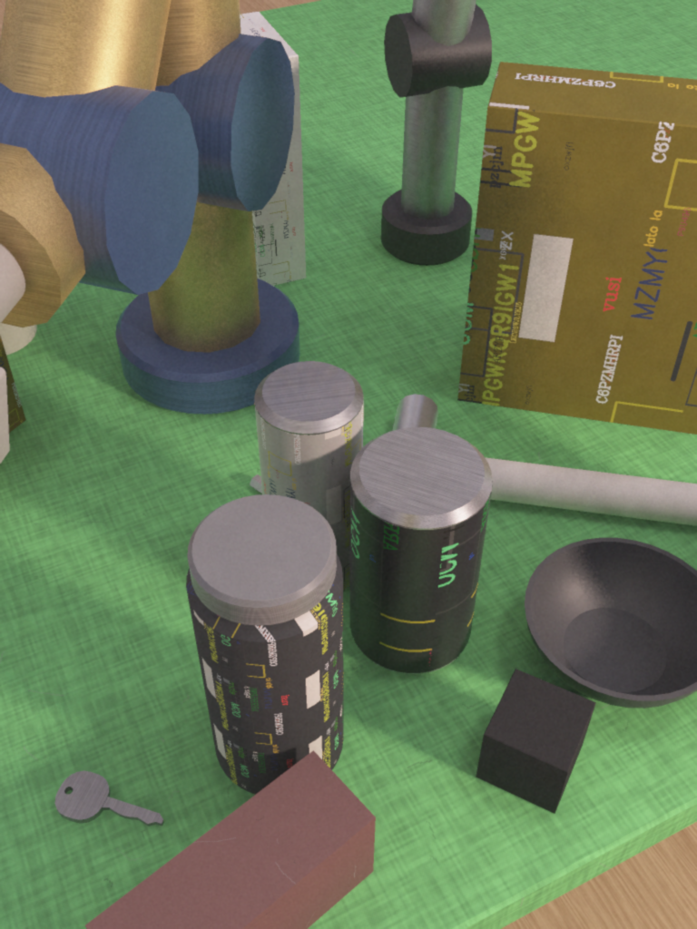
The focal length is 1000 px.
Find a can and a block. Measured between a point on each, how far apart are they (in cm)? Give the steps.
Can: at (416, 547), depth ≈ 45.2 cm
Block: at (534, 739), depth ≈ 45.6 cm
Difference in the image plane ≈ 10.3 cm
Depth difference = 45.6 - 45.2 = 0.4 cm
Distance = sqrt(difference in the image plane^2 + depth difference^2) = sqrt(10.3^2 + 0.4^2) = 10.3 cm
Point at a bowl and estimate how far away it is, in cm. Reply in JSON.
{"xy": [616, 620], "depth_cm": 54.8}
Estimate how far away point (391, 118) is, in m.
0.982
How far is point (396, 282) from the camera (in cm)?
78.3
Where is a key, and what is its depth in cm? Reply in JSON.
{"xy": [96, 801], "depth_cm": 47.3}
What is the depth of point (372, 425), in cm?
66.6
